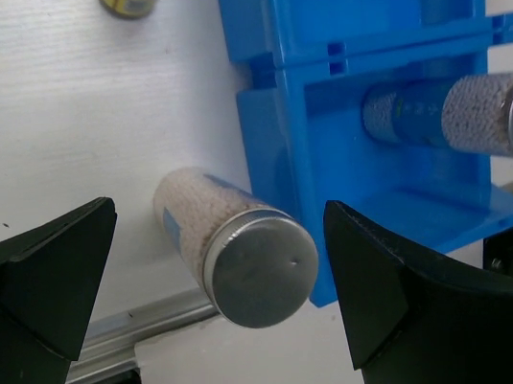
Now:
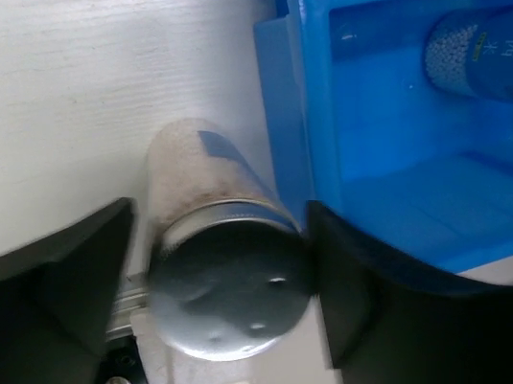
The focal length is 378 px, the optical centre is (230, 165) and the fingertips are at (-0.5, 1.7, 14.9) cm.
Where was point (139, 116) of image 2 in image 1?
[147, 166]
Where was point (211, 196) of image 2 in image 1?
[237, 211]
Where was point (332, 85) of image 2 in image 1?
[308, 135]
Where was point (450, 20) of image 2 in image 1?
[377, 90]
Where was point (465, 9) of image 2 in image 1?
[386, 83]
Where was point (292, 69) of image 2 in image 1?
[279, 124]
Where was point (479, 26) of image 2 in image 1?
[397, 93]
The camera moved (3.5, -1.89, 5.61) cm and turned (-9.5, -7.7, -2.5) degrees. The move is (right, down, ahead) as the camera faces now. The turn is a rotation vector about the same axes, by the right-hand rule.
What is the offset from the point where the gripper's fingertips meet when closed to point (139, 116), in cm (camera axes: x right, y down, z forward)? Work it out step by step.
In image 1: (147, 166)
Lens distortion: small
With the camera's turn undone = (147, 166) rotated by (9.5, 7.7, 2.5) degrees = (200, 101)
Parallax in x = 200 - 139 = 61 px
Pixels from centre = 200 - 230 = -30 px
Depth = (focal length * move right - pixels from centre * move ahead) / parallax = (378 * 3.5 - (-30) * 5.61) / 61 = (1323 - (-168.3)) / 61 = 1491.3 / 61 = 24.4 cm
Right of the camera = (x - centre x) * depth / focal length = (139 - 230) * 24.4 / 378 = -5.9 cm
Down from the camera = (y - centre y) * depth / focal length = (116 - 165) * 24.4 / 378 = -3.2 cm
From the fingertips = (right, down, depth) - fingertips = (-5.9, -3.2, 24.4) - (-0.5, 1.7, 14.9) = (-5.4, -4.9, 9.5) cm
Between the fingers? no
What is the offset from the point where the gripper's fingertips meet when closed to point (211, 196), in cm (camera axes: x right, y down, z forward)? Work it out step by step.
In image 1: (237, 211)
Lens distortion: small
With the camera's turn undone = (237, 211) rotated by (9.5, 7.7, 2.5) degrees = (287, 150)
Parallax in x = 287 - 211 = 76 px
Pixels from centre = 287 - 230 = 57 px
Depth = (focal length * move right - pixels from centre * move ahead) / parallax = (378 * 3.5 - 57 * 5.61) / 76 = (1323 - 319.77) / 76 = 1003.23 / 76 = 13.2 cm
Right of the camera = (x - centre x) * depth / focal length = (211 - 230) * 13.2 / 378 = -0.7 cm
Down from the camera = (y - centre y) * depth / focal length = (196 - 165) * 13.2 / 378 = 1.1 cm
From the fingertips = (right, down, depth) - fingertips = (-0.7, 1.1, 13.2) - (-0.5, 1.7, 14.9) = (-0.2, -0.6, -1.7) cm
Between the fingers? maybe
